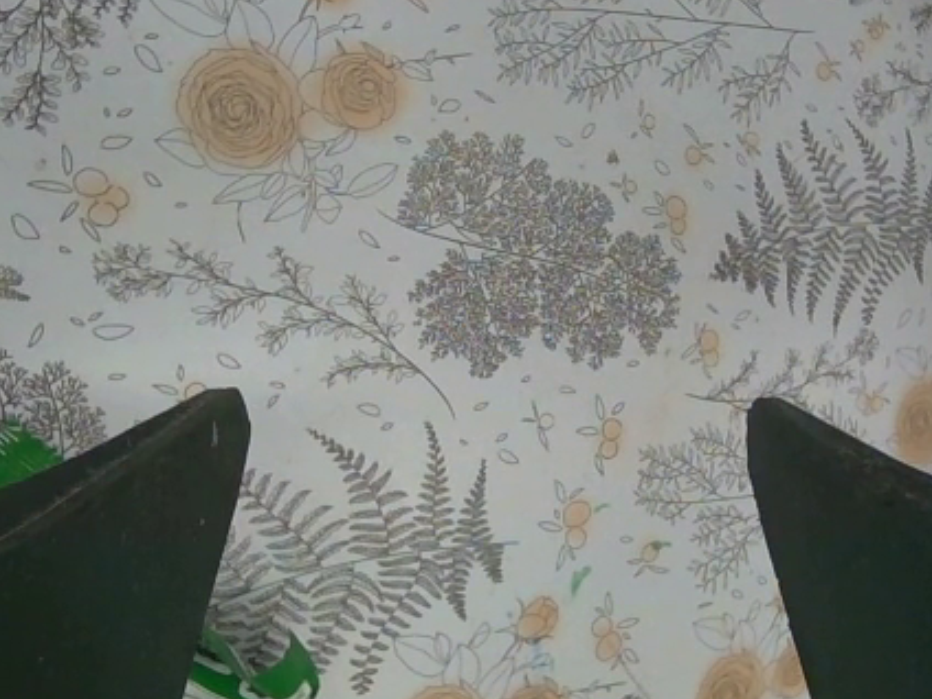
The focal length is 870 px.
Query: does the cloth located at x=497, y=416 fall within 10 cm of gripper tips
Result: No
